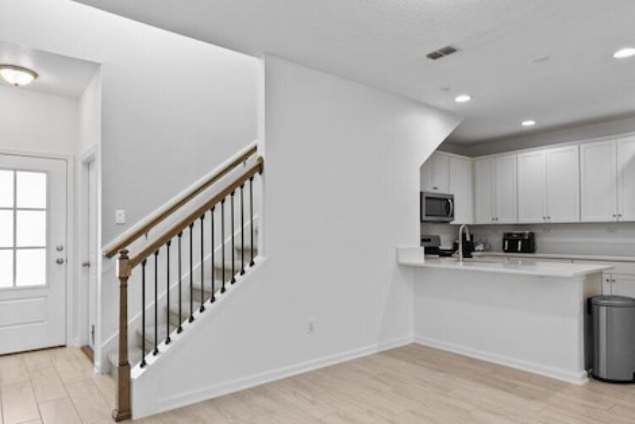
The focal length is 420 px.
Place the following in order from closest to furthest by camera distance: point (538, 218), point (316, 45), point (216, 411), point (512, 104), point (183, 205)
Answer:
point (216, 411) < point (316, 45) < point (183, 205) < point (512, 104) < point (538, 218)

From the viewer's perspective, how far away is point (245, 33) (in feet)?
10.6

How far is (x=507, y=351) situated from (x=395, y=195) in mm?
1875

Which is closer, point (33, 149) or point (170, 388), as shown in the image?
point (170, 388)

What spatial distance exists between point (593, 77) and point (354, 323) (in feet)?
10.7

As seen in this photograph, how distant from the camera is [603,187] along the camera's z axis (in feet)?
17.7

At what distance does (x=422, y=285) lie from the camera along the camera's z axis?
4.65 m

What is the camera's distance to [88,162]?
4383mm

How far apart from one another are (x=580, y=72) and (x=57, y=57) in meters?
4.62

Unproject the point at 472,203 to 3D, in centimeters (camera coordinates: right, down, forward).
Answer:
(241, -13, 670)

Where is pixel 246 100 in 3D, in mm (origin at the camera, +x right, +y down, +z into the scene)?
(-782, -1214, 4725)

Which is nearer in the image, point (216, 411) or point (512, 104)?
point (216, 411)

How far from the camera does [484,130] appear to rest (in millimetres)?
6259

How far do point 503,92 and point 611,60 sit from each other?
989 mm

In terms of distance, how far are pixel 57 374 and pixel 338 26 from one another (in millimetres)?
3668

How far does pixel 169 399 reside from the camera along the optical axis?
287cm

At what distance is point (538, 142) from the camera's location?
6445mm

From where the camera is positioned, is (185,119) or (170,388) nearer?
(170,388)

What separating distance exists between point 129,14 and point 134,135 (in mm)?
1260

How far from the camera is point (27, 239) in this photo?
435 centimetres

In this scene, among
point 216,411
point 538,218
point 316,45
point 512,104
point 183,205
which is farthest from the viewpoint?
point 538,218

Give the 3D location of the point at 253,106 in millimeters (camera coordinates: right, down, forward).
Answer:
(-716, -1168, 4774)

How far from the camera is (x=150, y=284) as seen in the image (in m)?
4.00
